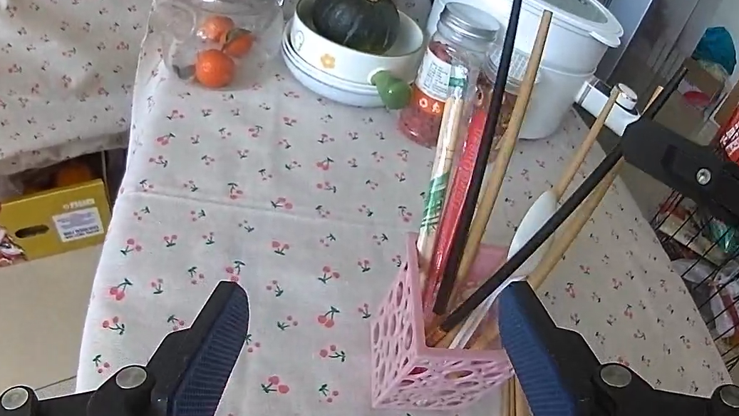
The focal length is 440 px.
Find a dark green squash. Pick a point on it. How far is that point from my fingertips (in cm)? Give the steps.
Where the fingertips would meet: pixel (375, 288), depth ≈ 13.1 cm
Dark green squash: pixel (351, 13), depth ≈ 43.7 cm
Ahead = object depth - fingertip depth = 43.7 - 13.1 = 30.6 cm
Right of the fingertips ≈ -2.6 cm
Down from the fingertips ≈ -20.3 cm
Straight-line distance = sqrt(ahead^2 + right^2 + down^2) = sqrt(30.6^2 + (-2.6)^2 + (-20.3)^2) = 36.8 cm
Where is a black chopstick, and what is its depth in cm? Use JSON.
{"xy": [458, 245], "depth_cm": 23.9}
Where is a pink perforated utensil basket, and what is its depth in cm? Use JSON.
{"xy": [415, 374], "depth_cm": 22.0}
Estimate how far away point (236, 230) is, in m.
0.327
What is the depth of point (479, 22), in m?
0.390
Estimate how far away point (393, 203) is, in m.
0.398
